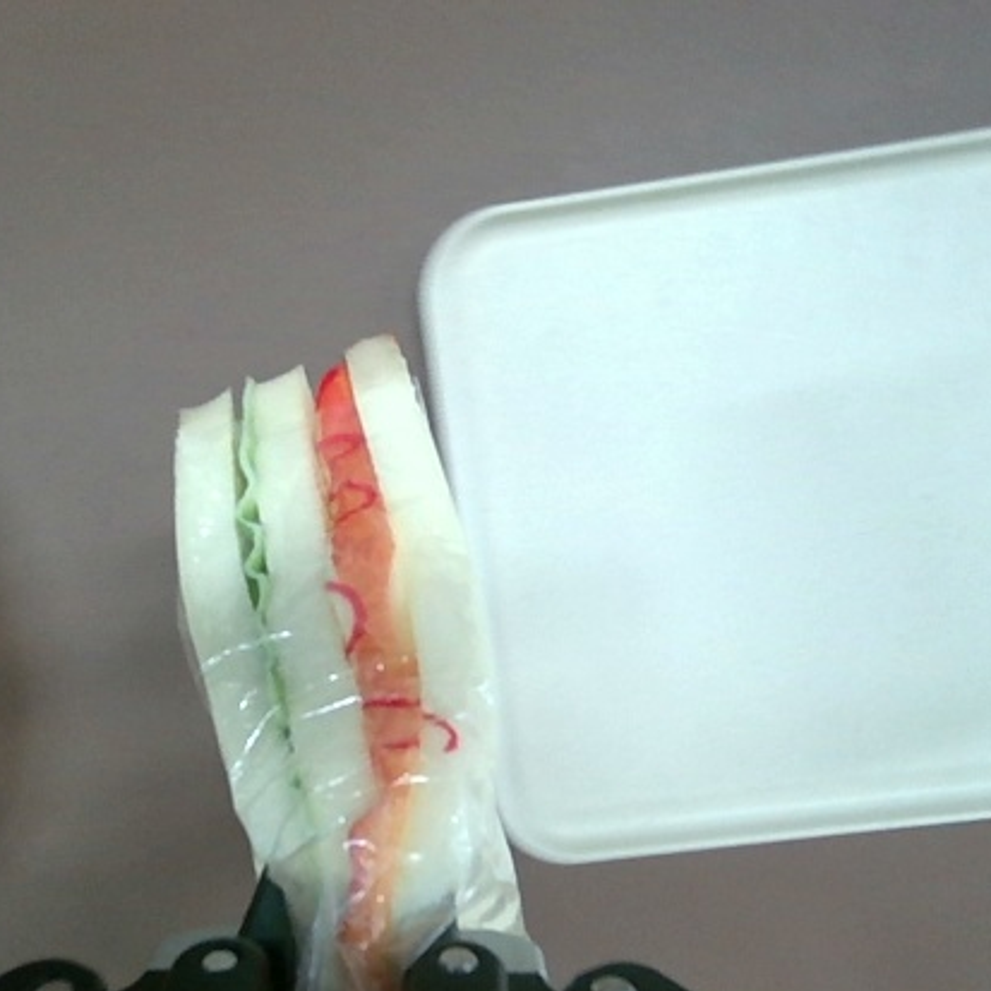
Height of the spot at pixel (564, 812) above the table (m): 0.000
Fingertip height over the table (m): 0.229
